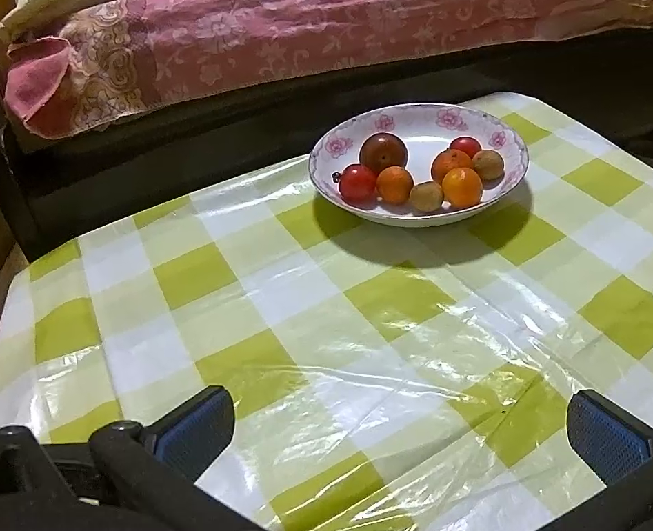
The distance from the camera to the point at (330, 265) is 370 mm.
From the point at (330, 265) to the point at (63, 467) it is 292 mm.
Measured point to point, the point at (432, 12) and the point at (444, 352) are 353 mm apart.
Of the point at (63, 467) and the point at (465, 215), the lower depth value goes to the point at (63, 467).
The point at (432, 12) is at a depth of 465 mm.
Comparing how far the point at (451, 416) and the point at (191, 317) are from the camera, the farther is the point at (191, 317).
Relative to the camera, the point at (444, 352) sits at a depth of 296 mm.
